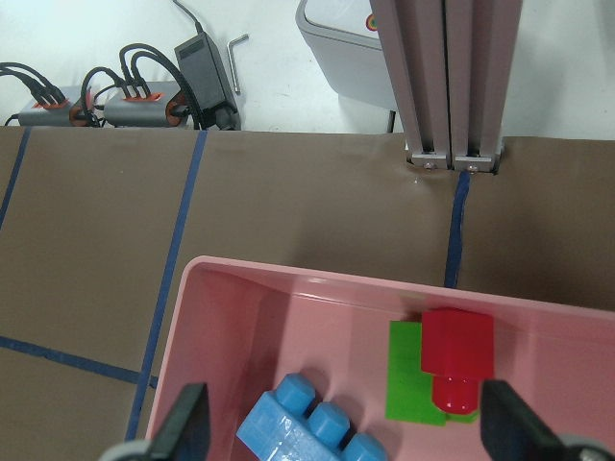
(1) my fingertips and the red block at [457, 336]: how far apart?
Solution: 13.9 cm.
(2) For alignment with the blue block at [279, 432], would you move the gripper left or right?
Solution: Left.
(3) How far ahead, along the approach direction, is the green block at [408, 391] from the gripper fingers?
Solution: 13.0 cm.
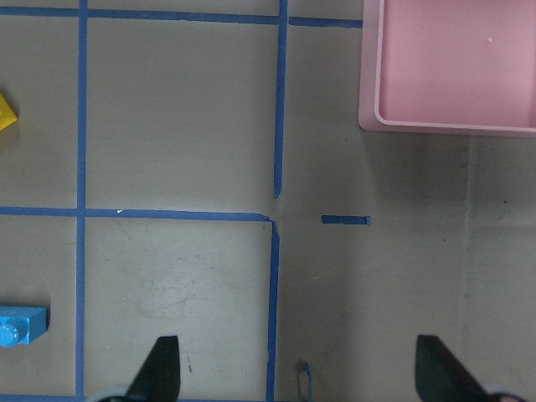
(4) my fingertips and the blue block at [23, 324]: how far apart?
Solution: 41.8 cm.
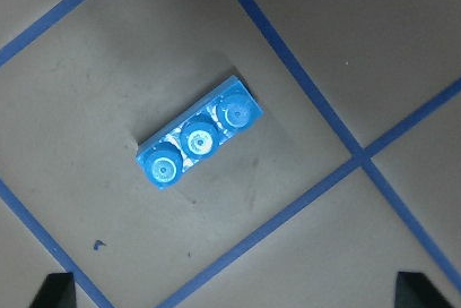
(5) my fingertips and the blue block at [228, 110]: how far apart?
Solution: 22.8 cm.
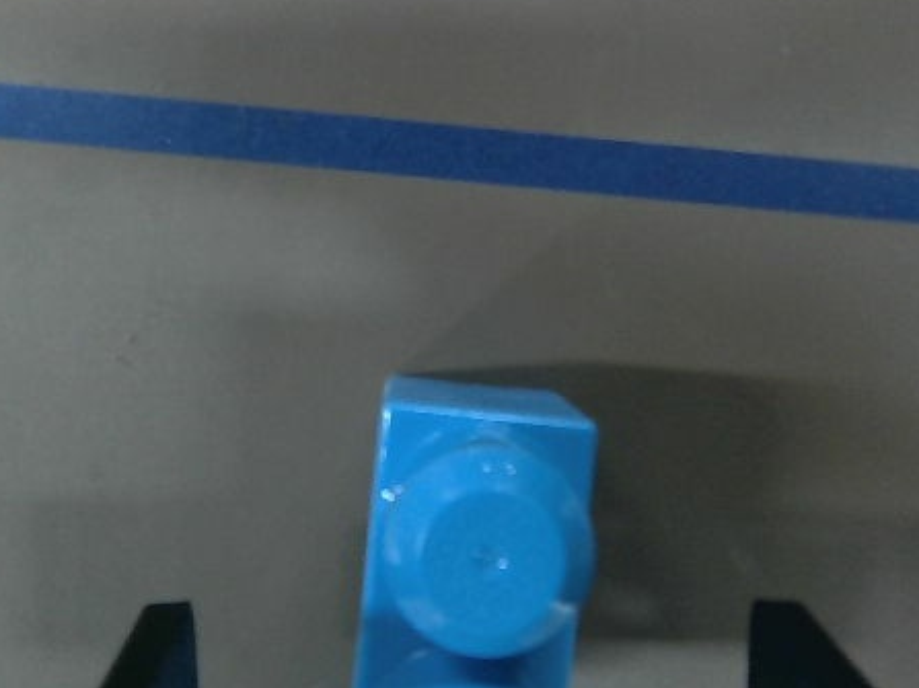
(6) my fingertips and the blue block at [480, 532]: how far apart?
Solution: 5.7 cm.
